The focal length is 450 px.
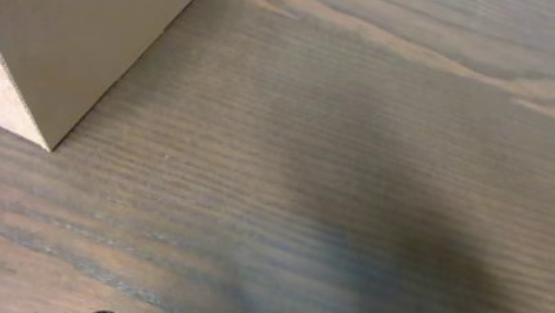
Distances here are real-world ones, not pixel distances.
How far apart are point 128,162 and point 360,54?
141 mm

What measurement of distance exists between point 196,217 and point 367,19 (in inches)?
6.51

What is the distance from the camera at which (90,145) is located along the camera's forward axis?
0.669 feet

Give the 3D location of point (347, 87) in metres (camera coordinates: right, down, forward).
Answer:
(0.039, -0.038, 0.245)

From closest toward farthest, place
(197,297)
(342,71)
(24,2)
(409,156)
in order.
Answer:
(24,2) < (197,297) < (409,156) < (342,71)

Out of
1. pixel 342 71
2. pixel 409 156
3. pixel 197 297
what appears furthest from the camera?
pixel 342 71

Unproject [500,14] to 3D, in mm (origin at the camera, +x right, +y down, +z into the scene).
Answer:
(159, -102, 306)

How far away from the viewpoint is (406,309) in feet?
0.600

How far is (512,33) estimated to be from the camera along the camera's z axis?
11.71 inches

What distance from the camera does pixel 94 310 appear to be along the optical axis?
6.62 inches

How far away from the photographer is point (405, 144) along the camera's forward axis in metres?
0.231

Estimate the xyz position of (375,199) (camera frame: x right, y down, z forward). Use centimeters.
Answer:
(4.7, 2.0, 21.0)

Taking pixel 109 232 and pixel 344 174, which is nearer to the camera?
pixel 109 232

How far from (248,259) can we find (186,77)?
99 mm

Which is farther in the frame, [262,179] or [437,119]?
[437,119]

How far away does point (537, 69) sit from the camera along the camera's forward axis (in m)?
0.282

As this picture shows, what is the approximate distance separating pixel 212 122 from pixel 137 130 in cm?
3.4

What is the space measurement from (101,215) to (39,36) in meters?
0.069

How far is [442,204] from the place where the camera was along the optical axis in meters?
0.214

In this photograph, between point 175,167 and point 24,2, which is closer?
point 24,2

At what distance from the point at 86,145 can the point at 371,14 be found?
182 millimetres

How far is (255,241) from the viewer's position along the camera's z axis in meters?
0.191

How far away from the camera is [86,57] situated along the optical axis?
0.630ft
